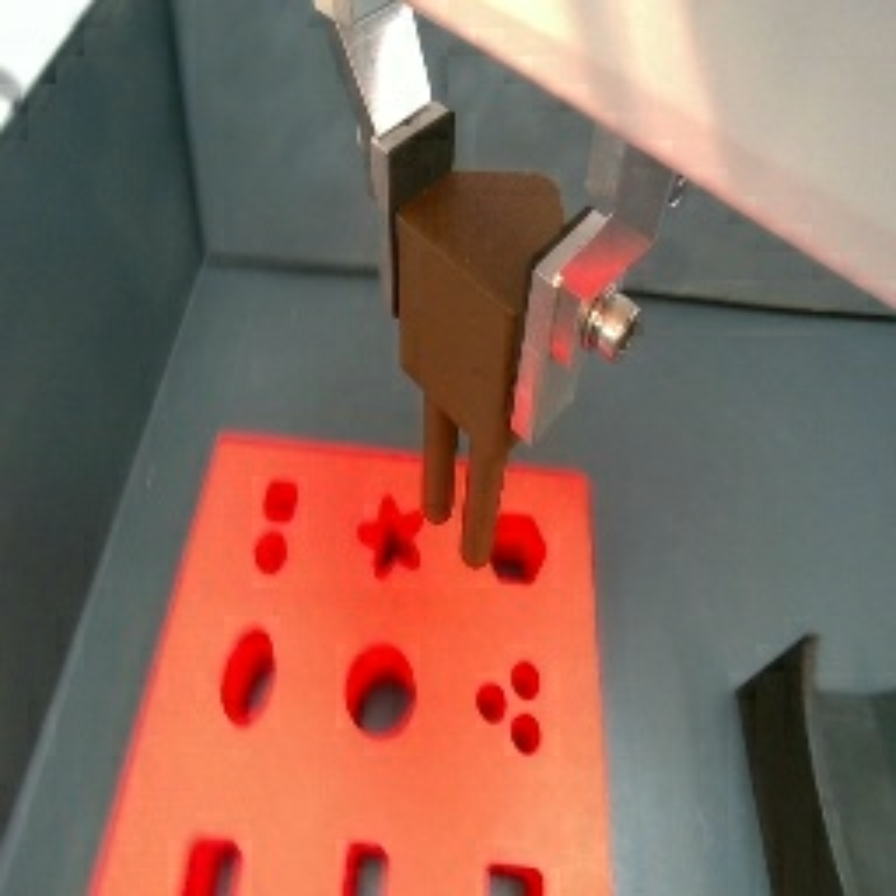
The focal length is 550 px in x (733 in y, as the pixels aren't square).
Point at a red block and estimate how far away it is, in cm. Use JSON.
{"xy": [313, 586], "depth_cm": 30.1}
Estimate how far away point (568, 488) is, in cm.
32.9
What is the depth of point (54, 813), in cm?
29.5
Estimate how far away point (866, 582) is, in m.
0.360
